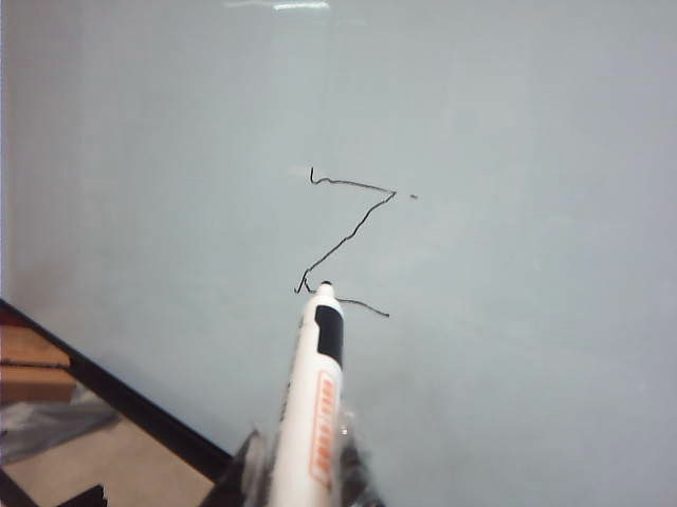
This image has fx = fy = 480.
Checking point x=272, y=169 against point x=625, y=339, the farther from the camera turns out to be point x=272, y=169.
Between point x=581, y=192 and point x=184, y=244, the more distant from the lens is point x=184, y=244.
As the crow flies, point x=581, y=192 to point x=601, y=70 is 7 centimeters.
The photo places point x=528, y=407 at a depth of 33 centimeters.
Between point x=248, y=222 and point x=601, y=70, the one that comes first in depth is point x=601, y=70.
